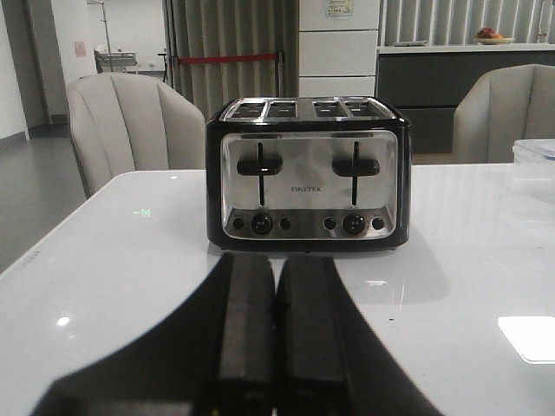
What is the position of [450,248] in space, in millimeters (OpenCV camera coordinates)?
(229, 79, 568)

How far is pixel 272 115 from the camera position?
0.576 metres

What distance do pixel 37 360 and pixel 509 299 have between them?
18.40 inches

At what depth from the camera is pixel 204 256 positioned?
558 mm

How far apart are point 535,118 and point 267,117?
142.0 cm

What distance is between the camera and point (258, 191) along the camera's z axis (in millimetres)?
534

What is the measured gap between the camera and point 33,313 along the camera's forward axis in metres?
0.449

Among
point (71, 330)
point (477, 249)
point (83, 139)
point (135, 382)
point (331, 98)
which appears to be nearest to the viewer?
point (135, 382)

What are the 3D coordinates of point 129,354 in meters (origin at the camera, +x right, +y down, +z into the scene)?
(-0.025, 0.028, 0.072)

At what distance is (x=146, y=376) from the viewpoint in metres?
0.066

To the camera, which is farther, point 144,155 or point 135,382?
point 144,155

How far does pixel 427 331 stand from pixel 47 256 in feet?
1.571

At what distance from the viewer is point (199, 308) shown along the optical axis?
89 millimetres

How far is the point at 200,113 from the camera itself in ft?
5.331

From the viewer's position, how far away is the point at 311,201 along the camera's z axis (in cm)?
53.5

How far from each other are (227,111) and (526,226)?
1.529 ft

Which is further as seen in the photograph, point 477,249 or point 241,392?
point 477,249

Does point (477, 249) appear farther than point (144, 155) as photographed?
No

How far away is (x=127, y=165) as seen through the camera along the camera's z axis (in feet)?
4.946

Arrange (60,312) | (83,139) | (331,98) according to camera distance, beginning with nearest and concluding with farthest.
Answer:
(60,312) < (331,98) < (83,139)

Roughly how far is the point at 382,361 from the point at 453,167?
2.972ft

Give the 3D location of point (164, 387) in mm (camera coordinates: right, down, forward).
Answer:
(-17, 29, 63)

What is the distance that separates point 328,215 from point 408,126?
14.4 centimetres
